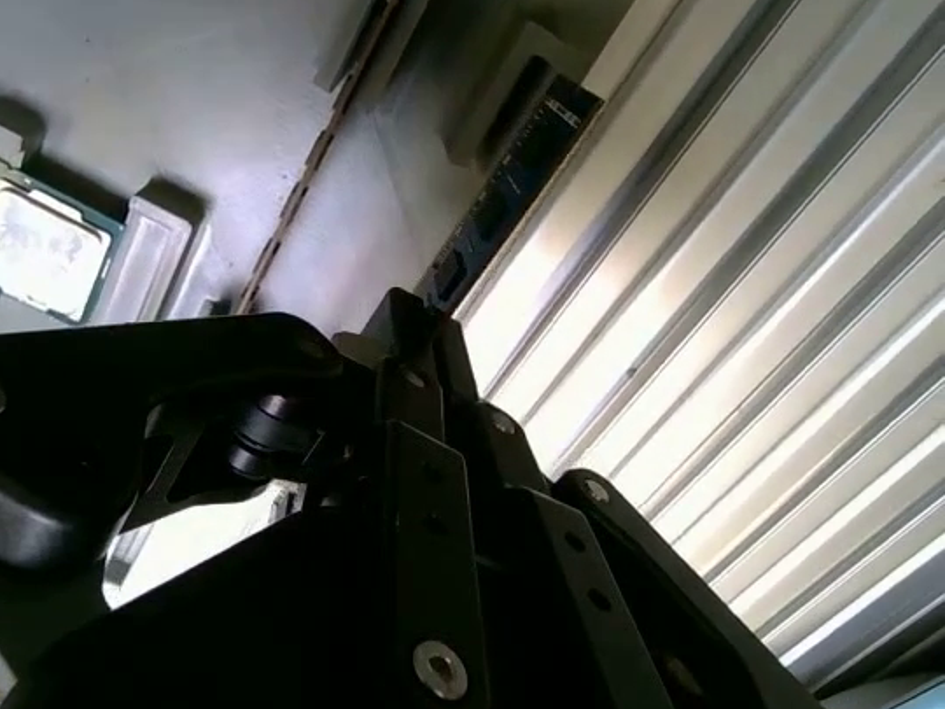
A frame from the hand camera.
the ram at 511,170 len (inches): 2.1
range to the ram at 511,170 (inches): 5.5
